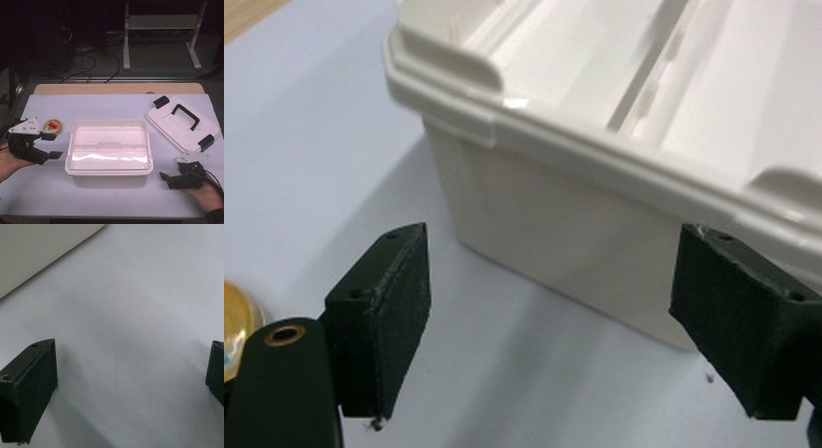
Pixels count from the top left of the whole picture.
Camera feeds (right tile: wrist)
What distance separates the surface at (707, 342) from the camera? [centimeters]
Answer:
I'd estimate 8.8 centimeters.
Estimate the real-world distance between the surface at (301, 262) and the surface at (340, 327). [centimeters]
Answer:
Looks like 19.3 centimeters.
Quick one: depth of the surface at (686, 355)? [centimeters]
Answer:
I'd say 21.3 centimeters.
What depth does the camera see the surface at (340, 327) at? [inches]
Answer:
Close to 2.7 inches.
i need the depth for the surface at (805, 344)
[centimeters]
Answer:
7.0 centimeters from the camera.
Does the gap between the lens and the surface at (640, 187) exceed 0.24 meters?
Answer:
No.
